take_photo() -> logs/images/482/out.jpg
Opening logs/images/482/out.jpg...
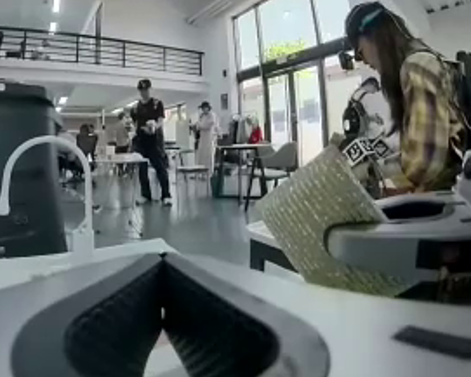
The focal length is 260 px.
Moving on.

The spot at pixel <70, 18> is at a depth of 4.07 meters.
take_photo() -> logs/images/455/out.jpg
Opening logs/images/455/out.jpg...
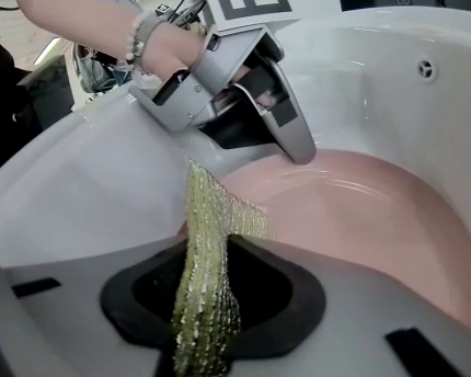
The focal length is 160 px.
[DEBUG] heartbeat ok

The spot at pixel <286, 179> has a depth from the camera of 0.17 meters.
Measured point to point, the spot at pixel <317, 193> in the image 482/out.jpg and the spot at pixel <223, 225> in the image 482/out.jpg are 2.48 meters apart.
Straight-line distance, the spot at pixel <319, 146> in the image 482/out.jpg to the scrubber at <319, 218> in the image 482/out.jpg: 5.20 meters.
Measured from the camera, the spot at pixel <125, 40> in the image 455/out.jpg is 0.09 meters away.
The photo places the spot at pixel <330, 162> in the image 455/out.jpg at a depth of 0.16 meters.
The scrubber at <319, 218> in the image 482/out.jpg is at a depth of 0.19 meters.
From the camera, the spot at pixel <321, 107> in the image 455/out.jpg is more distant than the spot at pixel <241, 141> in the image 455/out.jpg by 0.03 meters.
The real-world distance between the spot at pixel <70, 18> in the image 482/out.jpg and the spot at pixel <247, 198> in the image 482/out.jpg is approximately 5.28 meters.
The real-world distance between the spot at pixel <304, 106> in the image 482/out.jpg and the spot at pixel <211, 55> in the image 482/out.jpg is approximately 2.72 meters.
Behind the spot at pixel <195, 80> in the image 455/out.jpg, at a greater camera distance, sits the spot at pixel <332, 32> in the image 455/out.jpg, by 0.10 meters.
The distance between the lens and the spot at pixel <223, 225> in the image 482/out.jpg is 2.64 meters.
